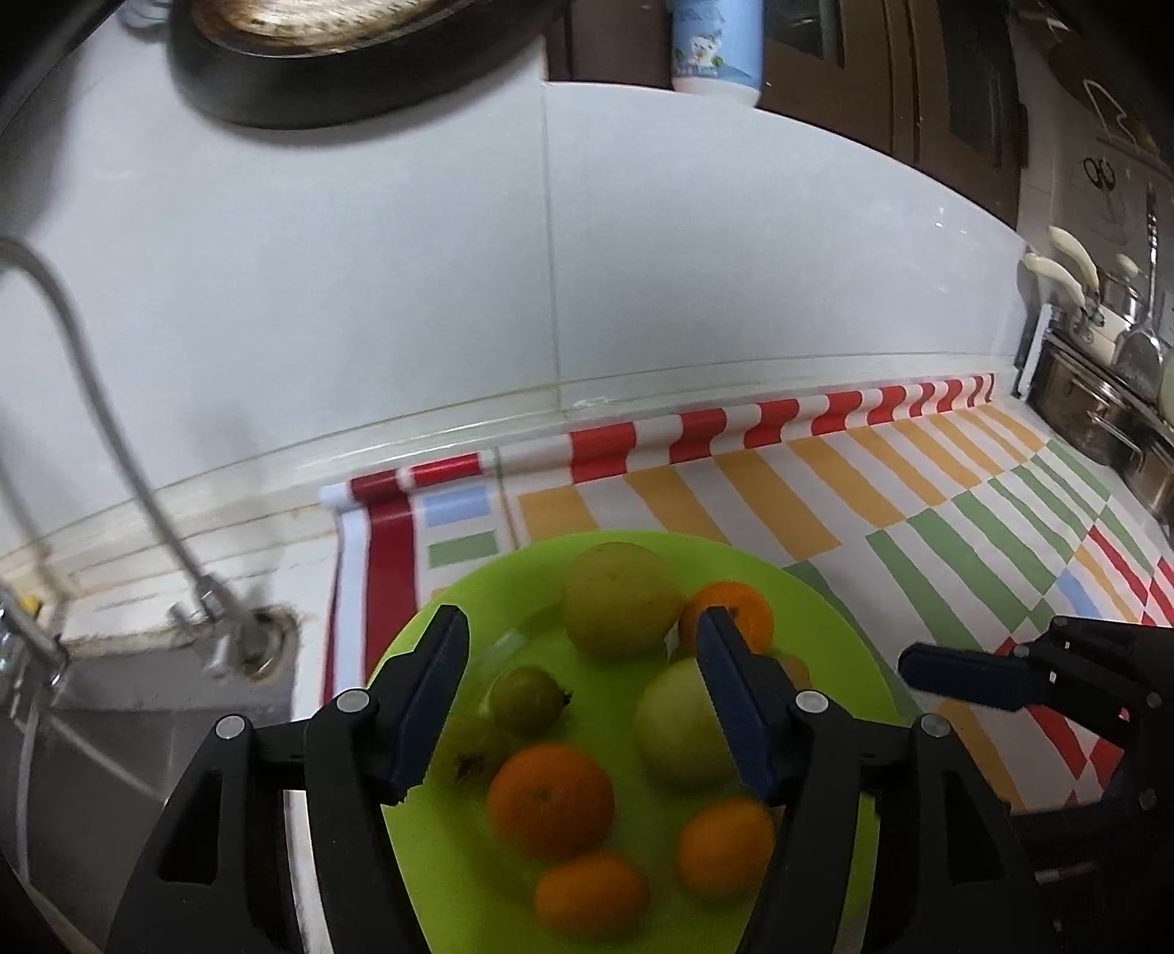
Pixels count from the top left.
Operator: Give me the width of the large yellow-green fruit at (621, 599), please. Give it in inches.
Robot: ~2.1 inches.
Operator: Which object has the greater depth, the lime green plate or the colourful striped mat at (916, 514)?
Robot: The colourful striped mat.
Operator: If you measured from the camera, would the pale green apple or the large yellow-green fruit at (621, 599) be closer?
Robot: The pale green apple.
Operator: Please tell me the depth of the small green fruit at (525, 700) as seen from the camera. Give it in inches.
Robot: ~6.1 inches.
